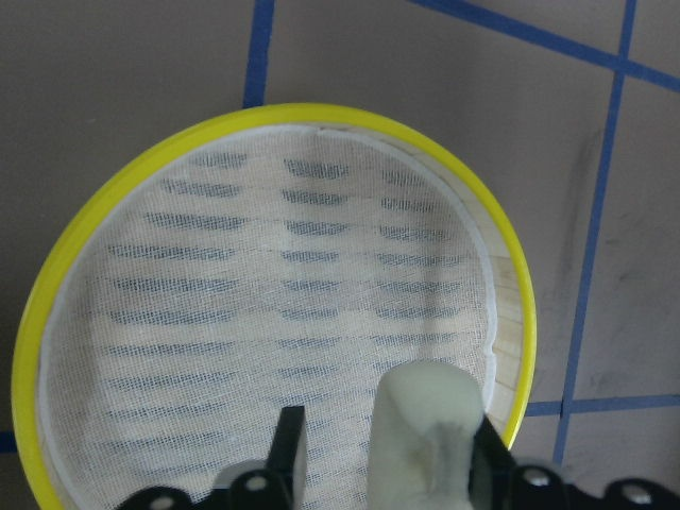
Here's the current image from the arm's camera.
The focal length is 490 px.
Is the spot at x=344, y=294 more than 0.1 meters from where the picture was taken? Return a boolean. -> True
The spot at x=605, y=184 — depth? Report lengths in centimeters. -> 34 centimeters.
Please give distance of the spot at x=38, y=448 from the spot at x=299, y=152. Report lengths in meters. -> 0.15 meters.
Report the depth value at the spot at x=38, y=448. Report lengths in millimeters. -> 172 millimeters.
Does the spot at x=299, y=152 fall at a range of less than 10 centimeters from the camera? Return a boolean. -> False
